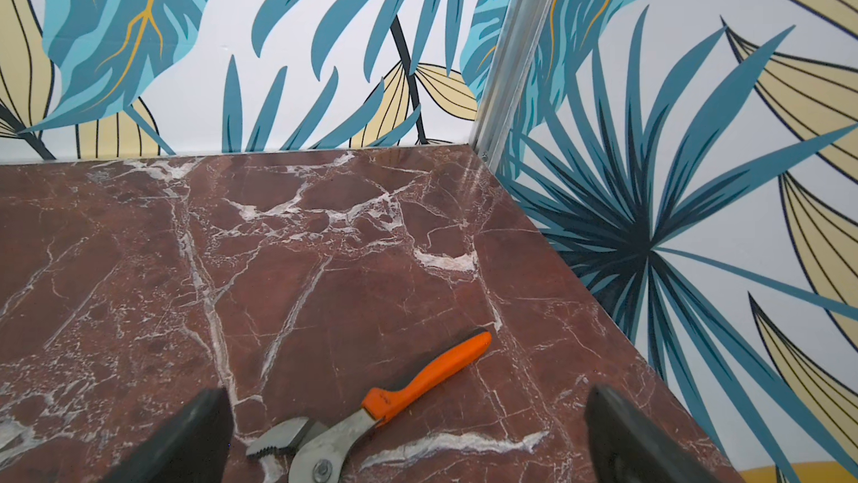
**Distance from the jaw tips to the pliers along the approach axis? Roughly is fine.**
About 7 cm along the axis.

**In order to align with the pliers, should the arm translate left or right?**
Left, no doubt.

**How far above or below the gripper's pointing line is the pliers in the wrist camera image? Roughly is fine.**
Moving 13 cm down aligns it.

